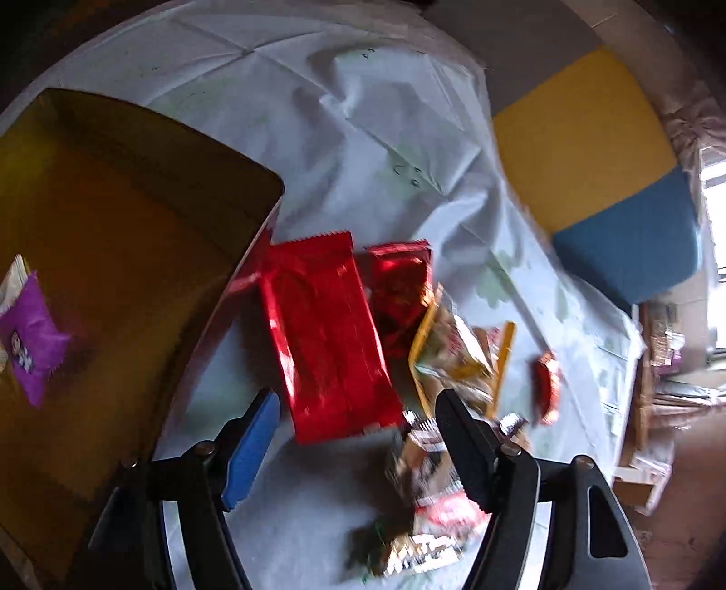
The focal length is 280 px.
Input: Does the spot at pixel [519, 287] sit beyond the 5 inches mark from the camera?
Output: yes
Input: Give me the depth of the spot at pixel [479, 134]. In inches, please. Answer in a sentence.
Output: I'd say 10.9 inches.
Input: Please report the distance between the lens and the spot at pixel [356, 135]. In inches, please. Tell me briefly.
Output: 7.2 inches.
